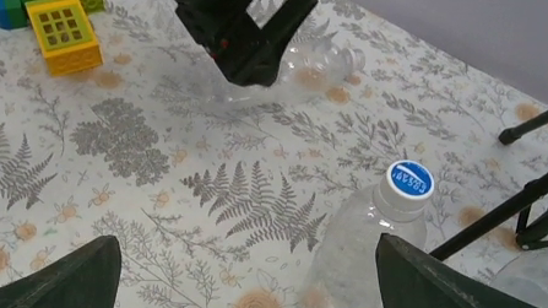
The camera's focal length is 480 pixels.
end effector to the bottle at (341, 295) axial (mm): 91
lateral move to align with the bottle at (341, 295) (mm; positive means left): -69
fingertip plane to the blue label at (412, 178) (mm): 104
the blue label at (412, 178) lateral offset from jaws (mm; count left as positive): -95
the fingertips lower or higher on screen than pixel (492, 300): higher
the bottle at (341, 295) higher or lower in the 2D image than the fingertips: lower
